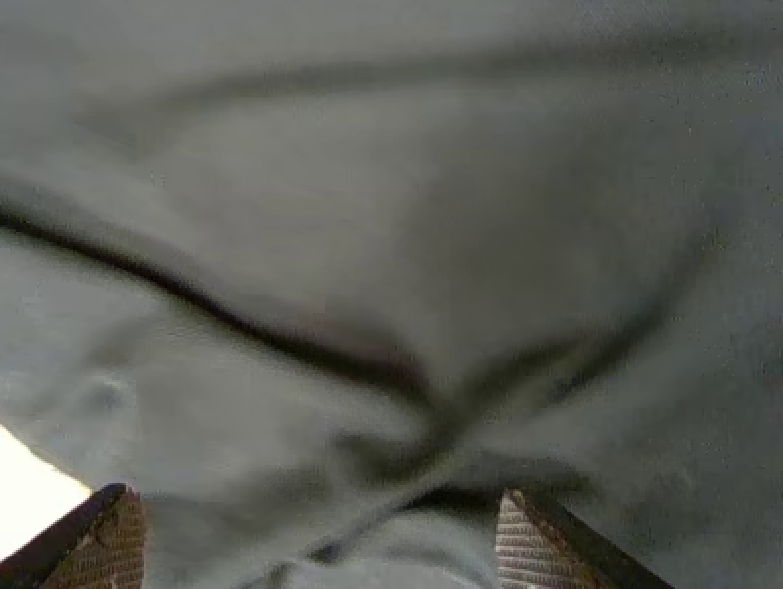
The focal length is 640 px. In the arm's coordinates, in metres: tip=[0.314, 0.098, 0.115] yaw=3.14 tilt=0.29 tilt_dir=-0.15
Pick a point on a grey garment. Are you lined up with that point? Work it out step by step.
Grey garment: at (370, 227)
Where the gripper would land: (431, 254)
Error right in the image ≈ -0.021 m
Error up in the image ≈ 0.007 m
Image right, in the arm's axes = (cos(yaw), sin(yaw)) = (cos(3.14), sin(3.14)) = (-1.000, 0.002)
Image up, in the arm's axes = (-sin(yaw), cos(yaw)) = (-0.002, -1.000)
Move = error right · image right + error up · image up = -0.021 · (-1.000, 0.002) + 0.007 · (-0.002, -1.000) = (0.021, -0.007) m
Target = tip + move = (0.314, 0.098) + (0.021, -0.007) = (0.335, 0.091) m
Distance to move = √(0.021² + (-0.007)²) = 0.022 m
Lined up (within 0.02 m)? 0.022 ≥ 0.02, so no
